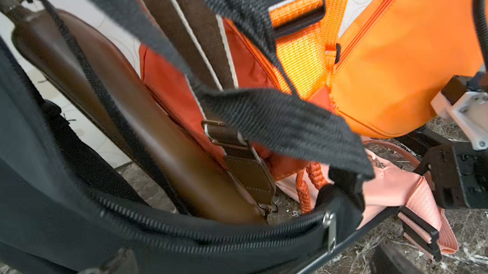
Looking at this photo, what's the depth of the black buckle at (430, 246) (centimeters)? Format: JSON
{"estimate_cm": 29.3}

does the tool need to go right to center on the black buckle at (430, 246)
Format: JSON
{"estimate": true}

